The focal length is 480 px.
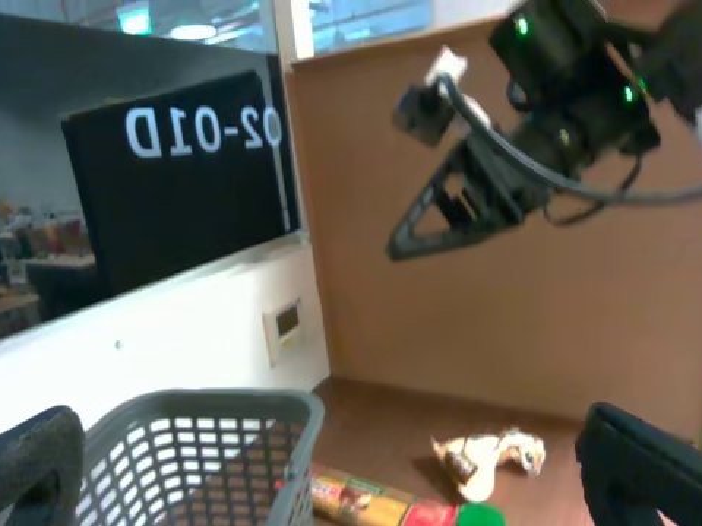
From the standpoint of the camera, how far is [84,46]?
704 mm

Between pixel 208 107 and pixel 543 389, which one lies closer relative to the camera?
pixel 208 107

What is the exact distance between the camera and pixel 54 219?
2.221 feet

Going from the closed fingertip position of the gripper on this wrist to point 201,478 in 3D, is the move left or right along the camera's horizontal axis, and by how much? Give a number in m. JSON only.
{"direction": "left", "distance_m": 0.220}

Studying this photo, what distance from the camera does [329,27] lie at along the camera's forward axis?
53.65 inches

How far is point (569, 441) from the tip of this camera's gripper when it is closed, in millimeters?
42

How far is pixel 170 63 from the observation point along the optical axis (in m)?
0.84

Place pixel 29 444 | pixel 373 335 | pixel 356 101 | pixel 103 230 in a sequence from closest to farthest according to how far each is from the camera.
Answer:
pixel 29 444, pixel 103 230, pixel 356 101, pixel 373 335

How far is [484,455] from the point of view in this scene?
2.733 feet

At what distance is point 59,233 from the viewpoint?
2.243 feet

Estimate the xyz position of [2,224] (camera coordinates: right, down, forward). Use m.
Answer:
(-0.463, -0.051, 0.621)

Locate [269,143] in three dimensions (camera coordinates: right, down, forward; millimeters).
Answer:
(-184, -270, 1078)

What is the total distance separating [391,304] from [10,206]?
2.543 ft

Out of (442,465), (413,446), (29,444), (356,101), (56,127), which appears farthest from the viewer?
(356,101)

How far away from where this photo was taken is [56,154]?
0.68 m

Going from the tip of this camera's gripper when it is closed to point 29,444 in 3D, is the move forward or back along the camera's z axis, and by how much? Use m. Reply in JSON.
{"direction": "back", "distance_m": 0.026}

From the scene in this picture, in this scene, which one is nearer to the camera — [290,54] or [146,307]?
[146,307]

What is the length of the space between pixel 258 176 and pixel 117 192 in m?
0.34

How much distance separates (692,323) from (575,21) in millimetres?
727

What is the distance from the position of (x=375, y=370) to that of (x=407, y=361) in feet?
0.33

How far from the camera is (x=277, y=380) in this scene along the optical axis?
1.09 metres

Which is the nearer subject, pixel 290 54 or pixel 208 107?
pixel 208 107

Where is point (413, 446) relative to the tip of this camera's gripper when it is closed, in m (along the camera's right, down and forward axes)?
(0.127, 0.336, 0.861)

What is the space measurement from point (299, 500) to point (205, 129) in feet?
2.26

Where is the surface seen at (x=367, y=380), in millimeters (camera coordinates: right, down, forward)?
(44, 307, 1240)

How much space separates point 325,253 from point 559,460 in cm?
112.2

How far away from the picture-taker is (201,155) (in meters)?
0.91
